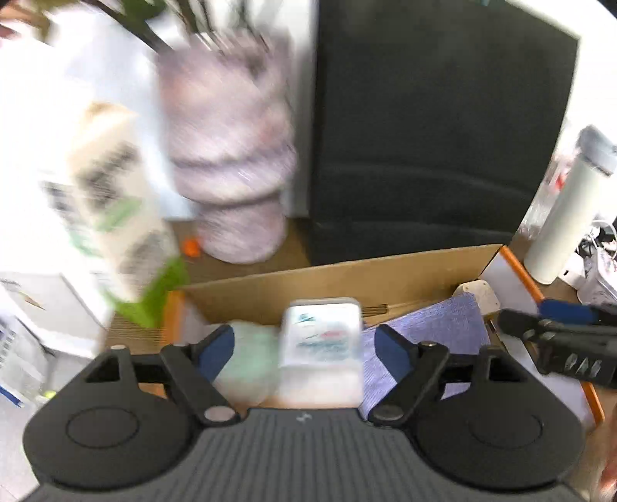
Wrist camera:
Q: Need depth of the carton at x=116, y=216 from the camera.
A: Approximately 7.0 inches
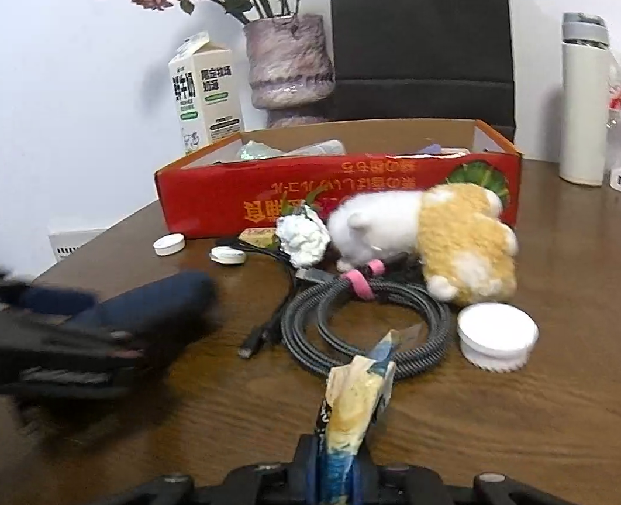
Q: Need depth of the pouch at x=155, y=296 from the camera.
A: Approximately 9.2 inches
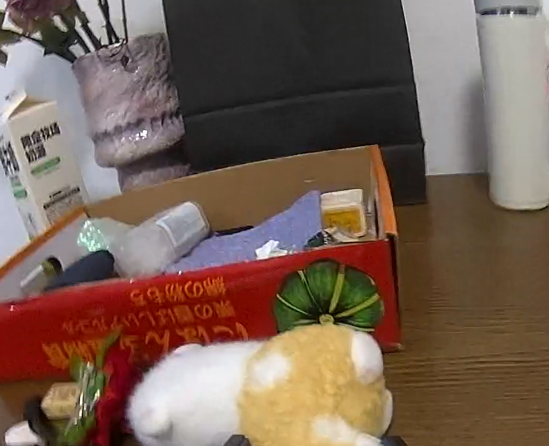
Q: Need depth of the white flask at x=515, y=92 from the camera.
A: Approximately 14.5 inches
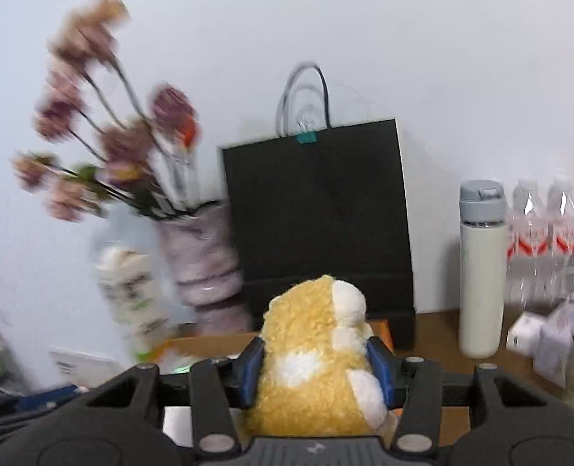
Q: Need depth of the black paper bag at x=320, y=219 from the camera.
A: Approximately 17.4 inches
